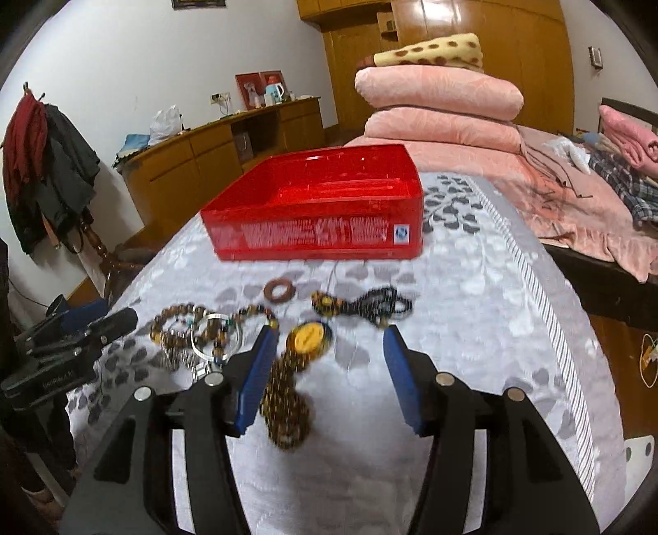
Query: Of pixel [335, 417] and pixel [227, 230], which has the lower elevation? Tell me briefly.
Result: It's pixel [335, 417].
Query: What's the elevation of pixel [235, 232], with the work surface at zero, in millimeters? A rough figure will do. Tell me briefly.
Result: Its height is 40 mm.
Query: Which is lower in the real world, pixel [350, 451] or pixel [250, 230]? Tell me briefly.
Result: It's pixel [350, 451].
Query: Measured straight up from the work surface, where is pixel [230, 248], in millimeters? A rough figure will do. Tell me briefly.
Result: It's 20 mm up.
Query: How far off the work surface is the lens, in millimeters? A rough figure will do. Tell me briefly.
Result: The camera is at 159 mm.
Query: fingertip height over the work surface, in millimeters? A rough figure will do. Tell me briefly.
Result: The tips are 49 mm up.
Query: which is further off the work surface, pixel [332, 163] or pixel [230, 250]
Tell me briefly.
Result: It's pixel [332, 163].
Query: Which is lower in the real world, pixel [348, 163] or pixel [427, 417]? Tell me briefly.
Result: Pixel [348, 163] is lower.
